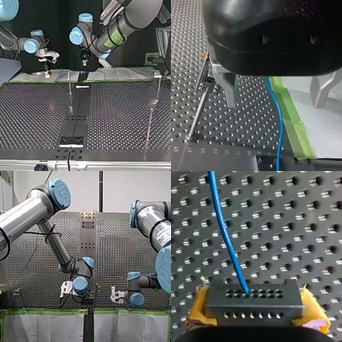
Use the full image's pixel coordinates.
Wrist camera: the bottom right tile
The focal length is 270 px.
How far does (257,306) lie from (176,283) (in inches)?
7.93

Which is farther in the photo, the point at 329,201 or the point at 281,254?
the point at 281,254

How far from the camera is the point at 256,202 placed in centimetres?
24.8

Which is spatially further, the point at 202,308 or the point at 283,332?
the point at 202,308

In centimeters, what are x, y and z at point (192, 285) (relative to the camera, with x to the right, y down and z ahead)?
(-6.9, 3.1, 28.9)

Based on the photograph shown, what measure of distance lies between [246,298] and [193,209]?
169 millimetres

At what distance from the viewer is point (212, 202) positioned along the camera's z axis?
0.835 feet

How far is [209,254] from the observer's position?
0.273 m

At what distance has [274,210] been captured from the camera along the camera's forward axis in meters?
0.248

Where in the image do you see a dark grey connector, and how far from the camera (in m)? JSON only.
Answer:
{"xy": [254, 300], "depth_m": 0.112}

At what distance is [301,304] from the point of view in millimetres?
110

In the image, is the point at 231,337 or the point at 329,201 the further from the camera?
the point at 329,201

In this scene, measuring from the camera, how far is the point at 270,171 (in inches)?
9.36

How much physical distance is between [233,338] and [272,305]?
0.033 m

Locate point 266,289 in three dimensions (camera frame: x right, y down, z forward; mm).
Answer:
(5, 14, 119)

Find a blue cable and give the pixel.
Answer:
(222, 228)

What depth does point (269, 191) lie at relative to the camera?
24.3 cm

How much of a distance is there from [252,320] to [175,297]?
20.5 centimetres

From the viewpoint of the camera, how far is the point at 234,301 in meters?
0.112
